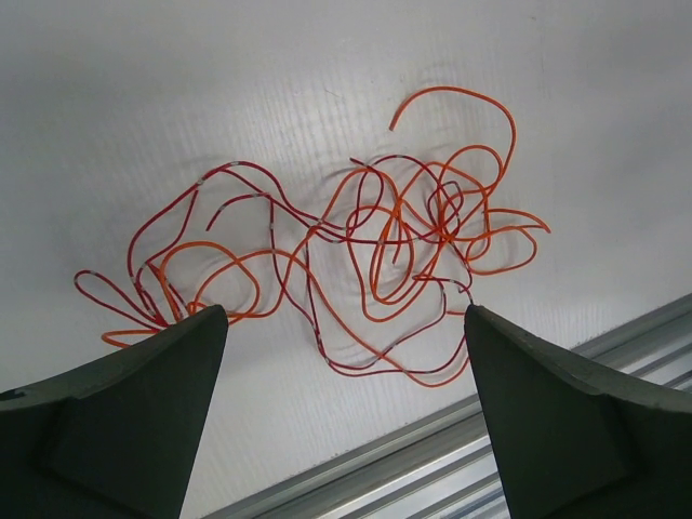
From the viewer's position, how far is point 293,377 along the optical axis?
24.3cm

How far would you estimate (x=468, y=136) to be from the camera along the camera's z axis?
0.238m

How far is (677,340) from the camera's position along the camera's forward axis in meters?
0.355

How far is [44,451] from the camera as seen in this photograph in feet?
0.203

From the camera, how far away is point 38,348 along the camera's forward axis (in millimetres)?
194

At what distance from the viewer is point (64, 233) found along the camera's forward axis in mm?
185

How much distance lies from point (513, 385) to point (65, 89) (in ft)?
0.652

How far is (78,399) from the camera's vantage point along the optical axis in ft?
0.232

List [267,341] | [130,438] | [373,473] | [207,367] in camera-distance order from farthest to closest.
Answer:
1. [373,473]
2. [267,341]
3. [207,367]
4. [130,438]

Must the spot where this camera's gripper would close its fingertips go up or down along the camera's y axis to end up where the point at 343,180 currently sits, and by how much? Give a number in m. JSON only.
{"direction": "up", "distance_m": 0.062}

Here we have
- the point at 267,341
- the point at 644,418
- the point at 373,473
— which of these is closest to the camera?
the point at 644,418

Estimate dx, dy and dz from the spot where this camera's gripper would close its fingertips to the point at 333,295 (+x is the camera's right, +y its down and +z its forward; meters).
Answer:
(-0.007, -0.001, 0.087)

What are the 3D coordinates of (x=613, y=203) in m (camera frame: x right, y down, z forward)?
(0.182, -0.043, 0.288)

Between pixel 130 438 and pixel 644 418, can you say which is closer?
pixel 644 418

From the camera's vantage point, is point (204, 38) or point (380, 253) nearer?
point (204, 38)

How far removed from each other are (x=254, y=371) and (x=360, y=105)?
0.152 metres

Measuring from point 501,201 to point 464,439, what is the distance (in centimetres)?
17.1

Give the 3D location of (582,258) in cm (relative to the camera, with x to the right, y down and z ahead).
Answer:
(16.3, -0.5, 29.3)

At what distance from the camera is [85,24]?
6.62 inches

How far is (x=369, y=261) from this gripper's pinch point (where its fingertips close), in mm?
92

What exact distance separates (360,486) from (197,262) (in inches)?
7.37

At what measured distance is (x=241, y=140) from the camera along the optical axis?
19.9cm

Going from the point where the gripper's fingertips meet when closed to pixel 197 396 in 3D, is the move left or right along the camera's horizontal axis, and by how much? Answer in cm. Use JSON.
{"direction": "left", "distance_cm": 4.2}

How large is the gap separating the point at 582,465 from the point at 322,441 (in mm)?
209

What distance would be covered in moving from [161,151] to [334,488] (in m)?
0.229

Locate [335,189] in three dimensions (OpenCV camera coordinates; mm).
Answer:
(-7, -40, 220)

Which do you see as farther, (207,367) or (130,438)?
(207,367)
